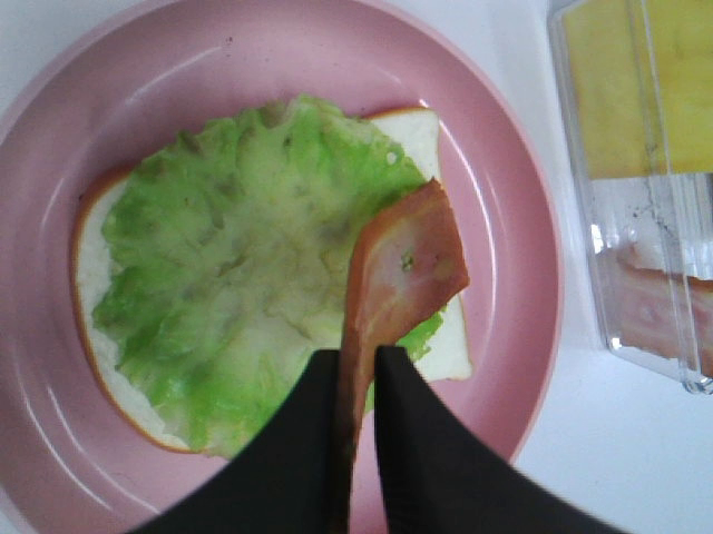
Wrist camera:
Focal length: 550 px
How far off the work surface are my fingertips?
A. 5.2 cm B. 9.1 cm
B. 9.1 cm
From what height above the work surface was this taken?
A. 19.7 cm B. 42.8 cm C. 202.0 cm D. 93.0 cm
A. 19.7 cm
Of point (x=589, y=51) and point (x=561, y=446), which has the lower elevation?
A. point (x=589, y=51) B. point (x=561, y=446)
B. point (x=561, y=446)
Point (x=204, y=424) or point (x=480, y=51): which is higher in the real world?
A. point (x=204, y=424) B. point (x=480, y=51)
A. point (x=204, y=424)
